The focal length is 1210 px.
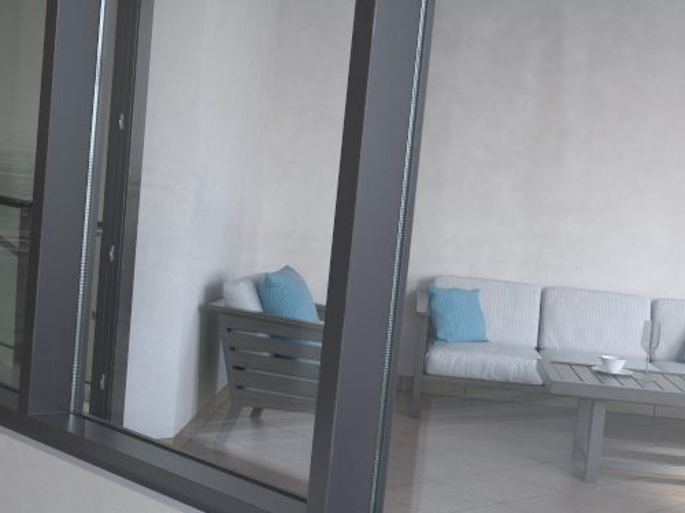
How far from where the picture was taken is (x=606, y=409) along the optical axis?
2.11 m

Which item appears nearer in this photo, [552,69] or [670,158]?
[670,158]

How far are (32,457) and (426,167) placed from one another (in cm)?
146

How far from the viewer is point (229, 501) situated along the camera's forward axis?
2.72 meters

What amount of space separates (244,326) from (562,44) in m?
1.08

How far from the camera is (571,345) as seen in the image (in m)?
2.18

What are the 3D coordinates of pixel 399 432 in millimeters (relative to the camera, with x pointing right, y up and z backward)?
(117, -365, -2500)

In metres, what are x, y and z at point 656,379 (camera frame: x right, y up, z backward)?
(0.54, -0.21, -2.04)

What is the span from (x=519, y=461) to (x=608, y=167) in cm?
58

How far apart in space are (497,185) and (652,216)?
1.19 feet

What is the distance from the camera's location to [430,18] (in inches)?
97.6

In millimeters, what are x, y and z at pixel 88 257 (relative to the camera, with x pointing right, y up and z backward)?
(-691, -7, -3433)

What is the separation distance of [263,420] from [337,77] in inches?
31.6

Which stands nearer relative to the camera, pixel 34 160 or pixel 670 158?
pixel 670 158

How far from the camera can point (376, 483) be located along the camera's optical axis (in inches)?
100

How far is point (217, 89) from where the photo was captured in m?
3.02

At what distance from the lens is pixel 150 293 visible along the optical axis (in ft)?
10.5

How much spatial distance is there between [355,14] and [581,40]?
49 centimetres

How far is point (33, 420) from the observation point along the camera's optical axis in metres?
3.38

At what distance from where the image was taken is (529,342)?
7.39ft

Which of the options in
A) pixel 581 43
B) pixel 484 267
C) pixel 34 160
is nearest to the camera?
pixel 581 43

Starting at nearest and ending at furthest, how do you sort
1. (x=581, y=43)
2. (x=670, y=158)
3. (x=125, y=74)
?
(x=670, y=158)
(x=581, y=43)
(x=125, y=74)
